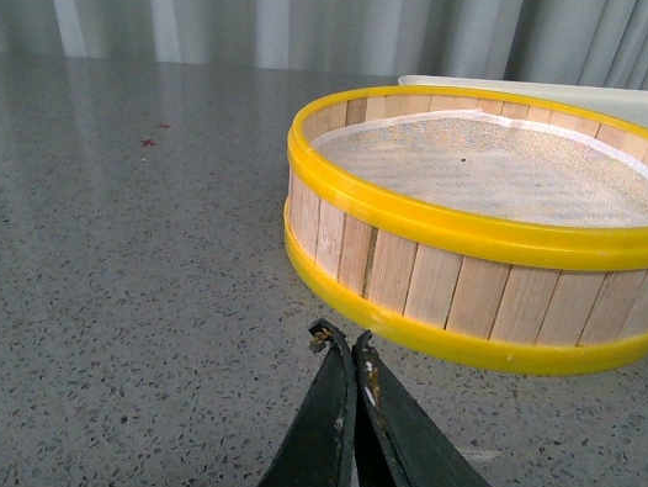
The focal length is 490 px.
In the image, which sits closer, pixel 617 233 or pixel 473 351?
pixel 617 233

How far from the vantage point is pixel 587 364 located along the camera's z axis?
0.209m

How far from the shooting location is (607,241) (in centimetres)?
18.1

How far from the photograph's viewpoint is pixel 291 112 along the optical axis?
0.538 meters

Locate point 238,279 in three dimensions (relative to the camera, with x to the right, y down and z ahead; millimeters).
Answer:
(-45, 19, 253)

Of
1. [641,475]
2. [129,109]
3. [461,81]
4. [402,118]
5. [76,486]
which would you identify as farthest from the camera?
[461,81]

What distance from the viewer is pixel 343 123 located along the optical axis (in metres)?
0.338

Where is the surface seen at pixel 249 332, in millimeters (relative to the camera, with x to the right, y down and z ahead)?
(-34, 40, 218)

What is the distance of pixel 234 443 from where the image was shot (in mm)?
167

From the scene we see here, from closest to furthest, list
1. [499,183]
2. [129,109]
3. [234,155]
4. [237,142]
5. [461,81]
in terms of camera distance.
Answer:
[499,183]
[234,155]
[237,142]
[129,109]
[461,81]

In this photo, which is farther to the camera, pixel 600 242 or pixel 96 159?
pixel 96 159

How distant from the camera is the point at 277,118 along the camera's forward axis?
0.512 metres

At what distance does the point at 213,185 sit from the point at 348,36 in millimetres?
478

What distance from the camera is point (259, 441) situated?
16.8cm

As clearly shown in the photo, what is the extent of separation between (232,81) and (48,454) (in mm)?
586

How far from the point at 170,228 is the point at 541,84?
23.78 inches

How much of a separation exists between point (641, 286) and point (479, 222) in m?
0.071

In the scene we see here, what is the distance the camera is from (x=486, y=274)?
0.620 feet

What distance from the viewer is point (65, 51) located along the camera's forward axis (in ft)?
2.376

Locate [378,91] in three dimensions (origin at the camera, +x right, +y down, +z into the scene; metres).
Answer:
(0.038, -0.107, 0.353)

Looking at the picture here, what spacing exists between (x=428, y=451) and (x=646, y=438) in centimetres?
16.1

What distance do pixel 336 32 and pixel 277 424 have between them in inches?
26.61

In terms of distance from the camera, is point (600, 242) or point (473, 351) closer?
point (600, 242)
